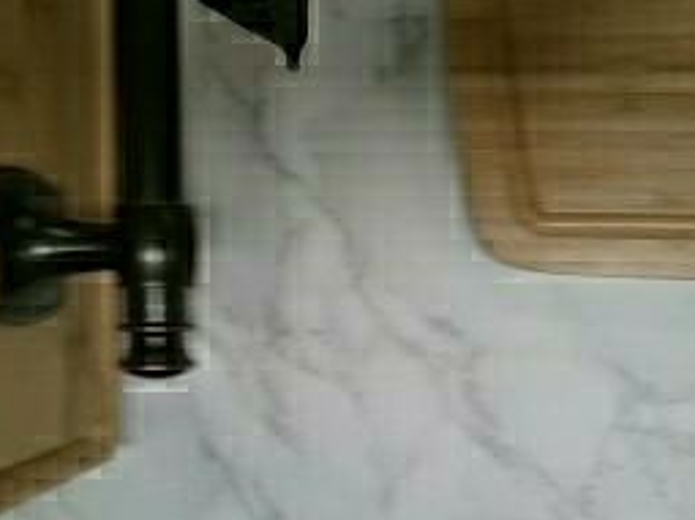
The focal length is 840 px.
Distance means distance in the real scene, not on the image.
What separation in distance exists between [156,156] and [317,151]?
98mm

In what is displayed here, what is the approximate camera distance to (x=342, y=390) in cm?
35.3

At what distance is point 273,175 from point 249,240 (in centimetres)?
3.0

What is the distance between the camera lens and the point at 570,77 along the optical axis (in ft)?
1.06

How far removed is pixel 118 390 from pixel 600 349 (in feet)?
0.65

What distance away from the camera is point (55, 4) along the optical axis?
315 mm

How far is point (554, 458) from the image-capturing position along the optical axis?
34.0 cm

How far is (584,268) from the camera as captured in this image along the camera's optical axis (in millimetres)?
324

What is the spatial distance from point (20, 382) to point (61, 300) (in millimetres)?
32

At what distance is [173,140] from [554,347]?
6.76 inches

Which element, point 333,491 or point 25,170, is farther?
point 333,491

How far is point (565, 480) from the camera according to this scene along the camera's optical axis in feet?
1.11

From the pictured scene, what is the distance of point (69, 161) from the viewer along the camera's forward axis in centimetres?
32.0

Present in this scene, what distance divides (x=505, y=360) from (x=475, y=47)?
12.6 centimetres

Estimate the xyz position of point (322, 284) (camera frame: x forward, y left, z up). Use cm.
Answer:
(35.5, 1.0, -1.0)

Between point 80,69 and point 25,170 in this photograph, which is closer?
point 25,170

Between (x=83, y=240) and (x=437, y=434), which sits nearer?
(x=83, y=240)

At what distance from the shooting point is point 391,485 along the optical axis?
35.0cm

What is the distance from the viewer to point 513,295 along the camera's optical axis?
342mm

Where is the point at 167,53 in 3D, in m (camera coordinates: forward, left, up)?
(0.274, 0.059, 0.068)

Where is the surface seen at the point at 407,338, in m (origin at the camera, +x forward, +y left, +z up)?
(0.349, -0.025, -0.033)
